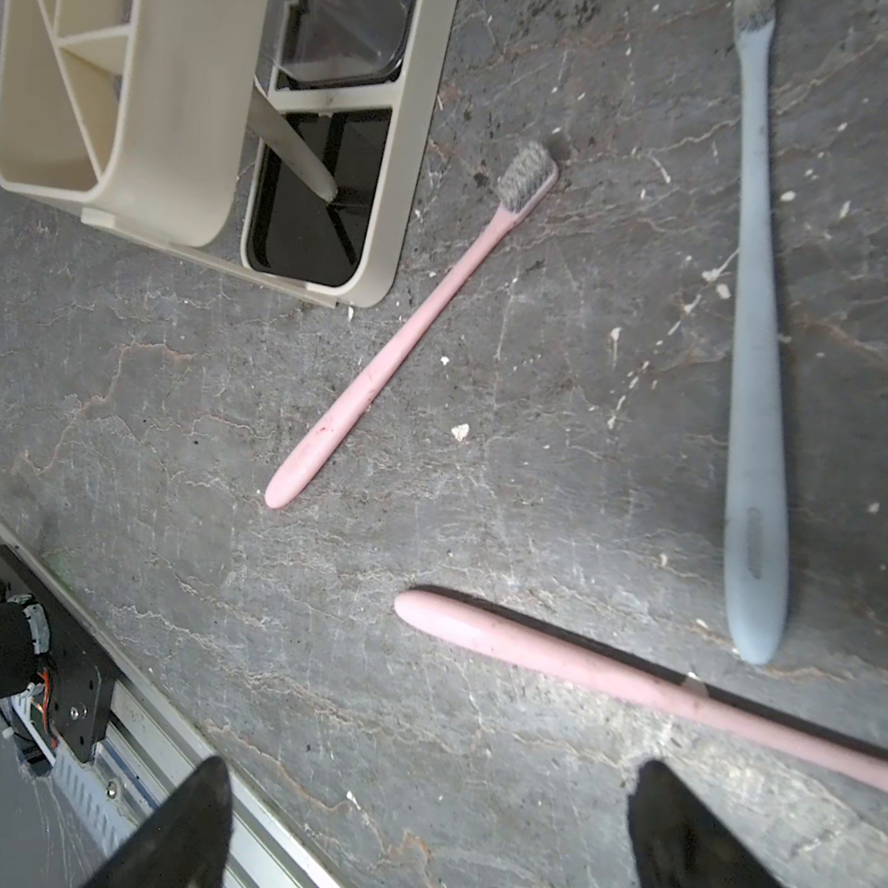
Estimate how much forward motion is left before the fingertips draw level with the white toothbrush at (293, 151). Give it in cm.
The white toothbrush at (293, 151) is 16.5 centimetres ahead.

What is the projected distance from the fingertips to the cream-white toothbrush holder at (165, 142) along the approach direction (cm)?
9.9 centimetres forward.

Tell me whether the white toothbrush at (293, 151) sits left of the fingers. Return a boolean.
True

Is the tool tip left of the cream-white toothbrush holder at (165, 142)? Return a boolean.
False

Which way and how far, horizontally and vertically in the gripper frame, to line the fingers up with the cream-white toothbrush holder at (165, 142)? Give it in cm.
Move the gripper 7.3 centimetres left and 9.7 centimetres up.

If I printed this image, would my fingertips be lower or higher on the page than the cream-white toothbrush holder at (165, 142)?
The fingertips are lower in the image.

